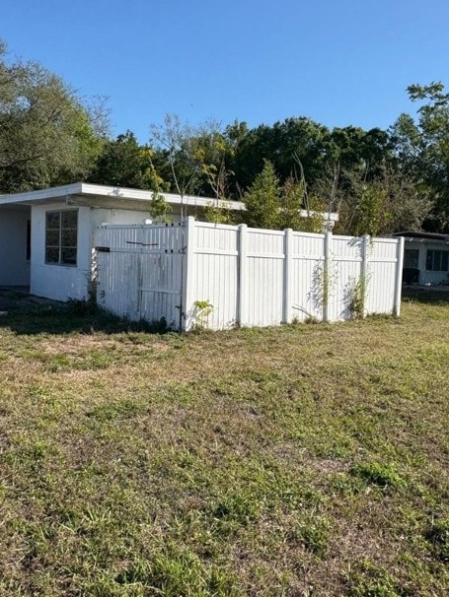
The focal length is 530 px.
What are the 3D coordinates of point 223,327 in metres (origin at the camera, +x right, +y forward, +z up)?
(-0.02, 8.67, -0.47)

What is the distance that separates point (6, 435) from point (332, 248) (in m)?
7.67

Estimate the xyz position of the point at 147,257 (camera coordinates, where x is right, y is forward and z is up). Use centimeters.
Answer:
(-129, 889, 69)

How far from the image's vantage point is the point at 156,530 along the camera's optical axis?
2821 millimetres

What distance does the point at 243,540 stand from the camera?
282 cm

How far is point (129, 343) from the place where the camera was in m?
7.41

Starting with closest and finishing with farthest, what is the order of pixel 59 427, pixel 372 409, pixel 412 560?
pixel 412 560 → pixel 59 427 → pixel 372 409

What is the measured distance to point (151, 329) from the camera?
8.30 meters

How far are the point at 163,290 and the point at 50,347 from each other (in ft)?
7.27

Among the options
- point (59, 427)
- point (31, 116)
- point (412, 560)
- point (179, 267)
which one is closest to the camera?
point (412, 560)

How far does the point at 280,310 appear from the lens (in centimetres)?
953

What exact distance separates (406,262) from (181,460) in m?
28.4

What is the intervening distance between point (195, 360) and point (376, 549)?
385 centimetres

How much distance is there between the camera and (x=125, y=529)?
279cm

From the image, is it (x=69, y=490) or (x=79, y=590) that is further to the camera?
(x=69, y=490)

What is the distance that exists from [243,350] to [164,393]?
242cm

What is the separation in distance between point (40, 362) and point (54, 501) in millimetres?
3258

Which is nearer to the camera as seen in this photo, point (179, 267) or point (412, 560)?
point (412, 560)

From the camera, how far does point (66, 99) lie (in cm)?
2664

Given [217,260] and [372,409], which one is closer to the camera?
[372,409]

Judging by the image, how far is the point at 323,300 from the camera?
10.2 meters

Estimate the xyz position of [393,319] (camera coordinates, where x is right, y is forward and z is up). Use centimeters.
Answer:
(352, 1119, -44)

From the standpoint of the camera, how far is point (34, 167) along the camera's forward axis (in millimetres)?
25550
